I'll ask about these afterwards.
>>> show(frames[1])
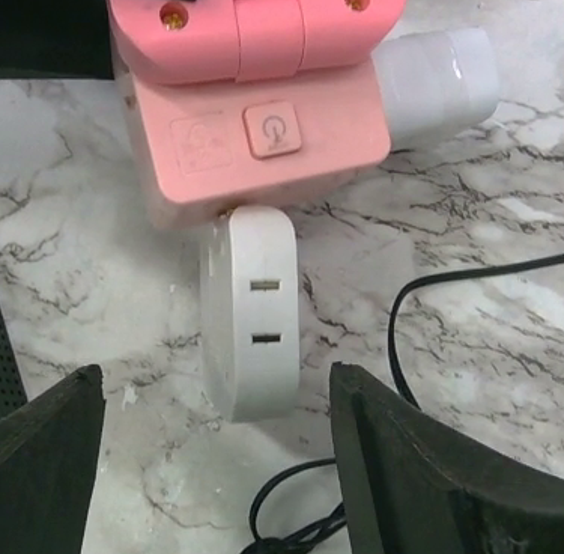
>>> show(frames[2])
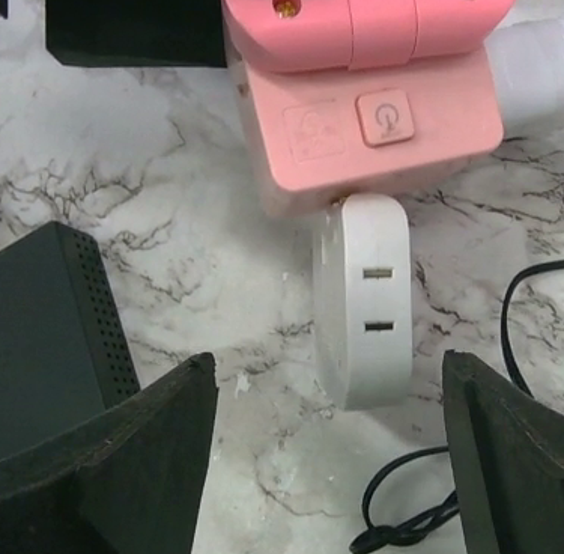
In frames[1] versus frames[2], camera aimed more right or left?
right

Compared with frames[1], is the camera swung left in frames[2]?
yes

